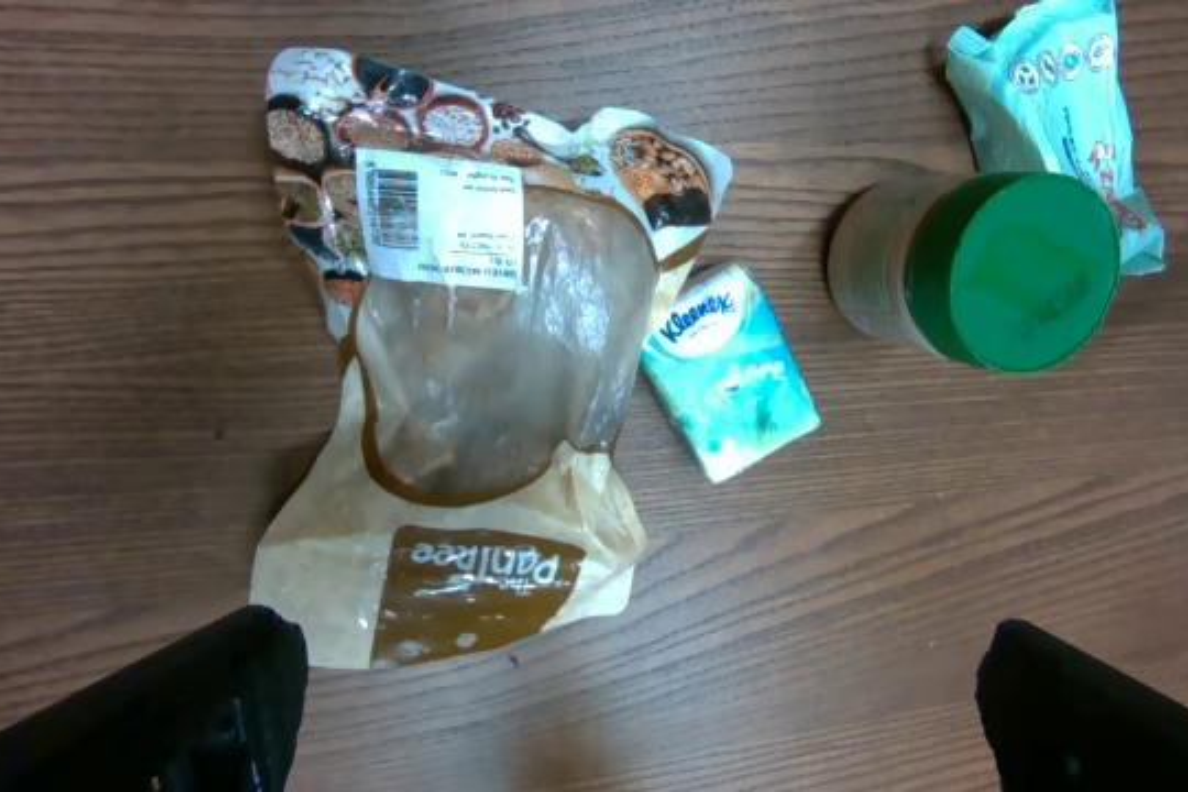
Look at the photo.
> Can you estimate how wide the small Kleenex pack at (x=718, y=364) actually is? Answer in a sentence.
Edge to edge, the small Kleenex pack at (x=718, y=364) spans 0.052 m.
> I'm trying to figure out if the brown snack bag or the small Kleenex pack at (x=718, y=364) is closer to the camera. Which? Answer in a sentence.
Between the brown snack bag and the small Kleenex pack at (x=718, y=364), the one closer to the camera is the brown snack bag.
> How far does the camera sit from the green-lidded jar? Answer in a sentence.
The distance from the camera to the green-lidded jar is 0.227 m.
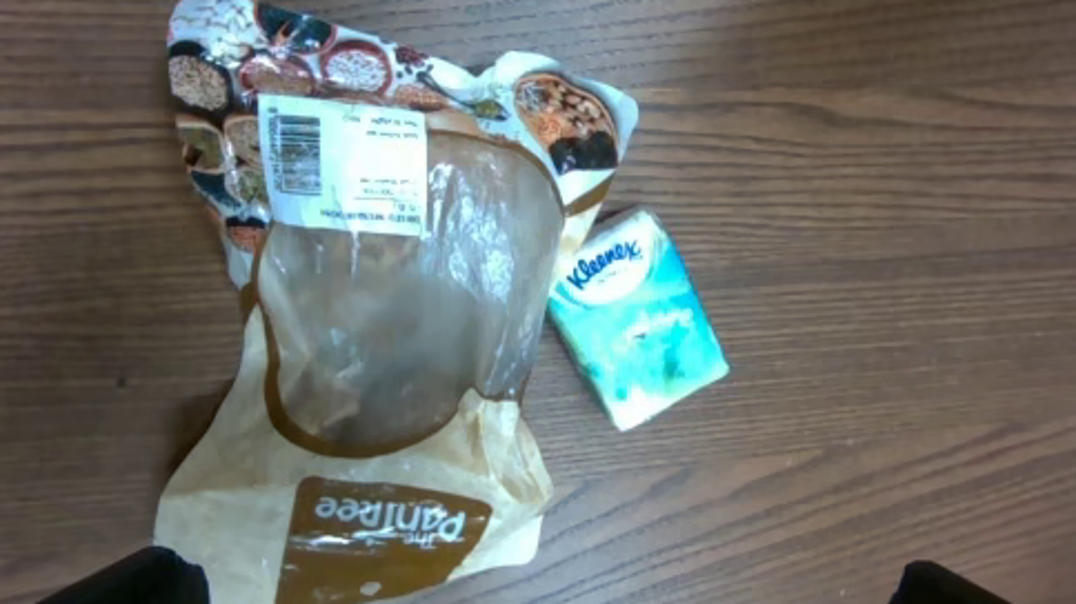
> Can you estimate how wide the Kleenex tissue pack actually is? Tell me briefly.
Edge to edge, the Kleenex tissue pack spans 0.053 m.
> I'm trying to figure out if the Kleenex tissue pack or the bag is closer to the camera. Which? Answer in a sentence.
Between the Kleenex tissue pack and the bag, the one closer to the camera is the bag.
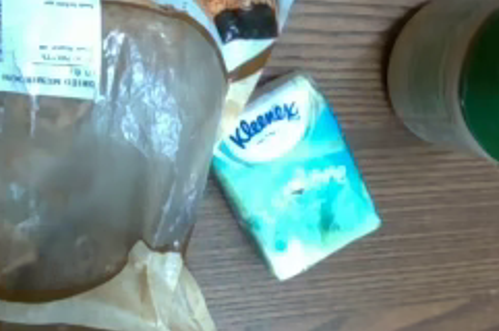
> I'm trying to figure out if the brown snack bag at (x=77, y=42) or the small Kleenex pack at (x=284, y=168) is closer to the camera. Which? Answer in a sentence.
Between the brown snack bag at (x=77, y=42) and the small Kleenex pack at (x=284, y=168), the one closer to the camera is the brown snack bag.
